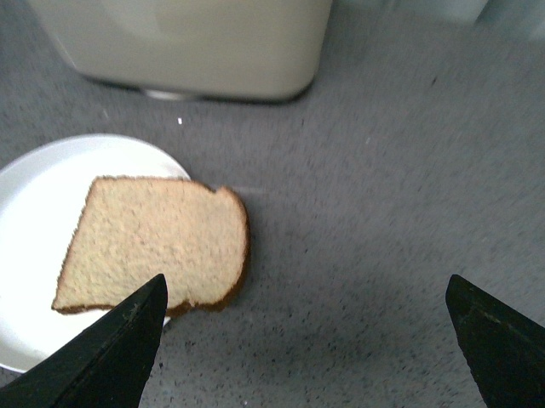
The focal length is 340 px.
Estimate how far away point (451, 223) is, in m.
0.291
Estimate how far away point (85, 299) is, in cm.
22.8
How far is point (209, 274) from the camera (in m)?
0.227
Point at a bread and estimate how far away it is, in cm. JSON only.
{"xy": [145, 227], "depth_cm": 24.9}
